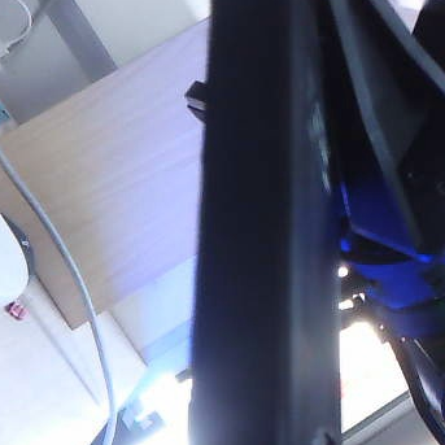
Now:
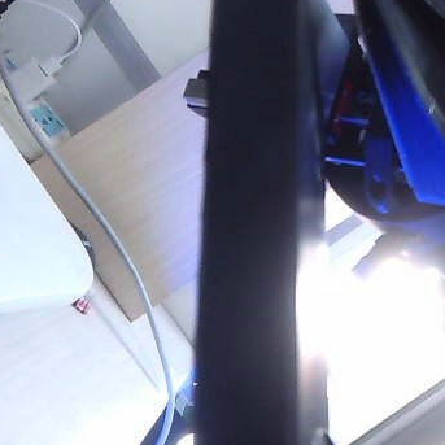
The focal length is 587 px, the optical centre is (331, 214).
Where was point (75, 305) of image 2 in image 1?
[9, 310]
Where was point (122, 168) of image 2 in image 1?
[70, 163]
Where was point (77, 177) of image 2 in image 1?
[19, 170]
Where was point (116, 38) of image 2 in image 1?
[71, 26]
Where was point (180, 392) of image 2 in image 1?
[124, 407]
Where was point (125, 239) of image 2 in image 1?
[69, 240]
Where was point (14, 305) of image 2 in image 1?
out of view
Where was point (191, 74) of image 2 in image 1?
[150, 67]
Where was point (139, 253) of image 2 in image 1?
[84, 256]
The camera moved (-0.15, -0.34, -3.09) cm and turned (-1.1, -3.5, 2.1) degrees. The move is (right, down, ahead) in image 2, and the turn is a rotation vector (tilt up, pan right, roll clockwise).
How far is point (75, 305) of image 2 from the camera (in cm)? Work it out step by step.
Same point in image 1: (9, 310)
Lens distortion: small
With the camera's turn undone = (9, 310) rotated by (1.1, 3.5, -2.1) degrees = (58, 306)
Shift in x = 58 - 75 = -17 px
Pixels from centre = 58 - 331 = -273 px
Depth = (focal length * move right - pixels from centre * move ahead) / shift = (587 * (-0.15) - (-273) * (-3.09)) / (-17) = (-88.05 - 843.57) / (-17) = -931.62 / (-17) = 54.8 cm
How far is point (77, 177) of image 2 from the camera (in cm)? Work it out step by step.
Same point in image 1: (19, 170)
Lens distortion: small
With the camera's turn undone = (19, 170) rotated by (1.1, 3.5, -2.1) degrees = (62, 171)
Shift in x = 62 - 77 = -15 px
Pixels from centre = 62 - 331 = -269 px
Depth = (focal length * move right - pixels from centre * move ahead) / shift = (587 * (-0.15) - (-269) * (-3.09)) / (-15) = (-88.05 - 831.21) / (-15) = -919.26 / (-15) = 61.3 cm
